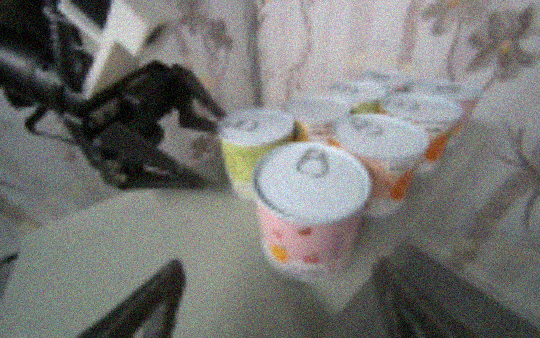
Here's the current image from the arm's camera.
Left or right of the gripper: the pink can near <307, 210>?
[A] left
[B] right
[B]
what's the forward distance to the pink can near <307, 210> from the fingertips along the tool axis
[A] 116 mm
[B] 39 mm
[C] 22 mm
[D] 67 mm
[C]
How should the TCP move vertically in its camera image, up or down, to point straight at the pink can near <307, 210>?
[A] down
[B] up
[B]
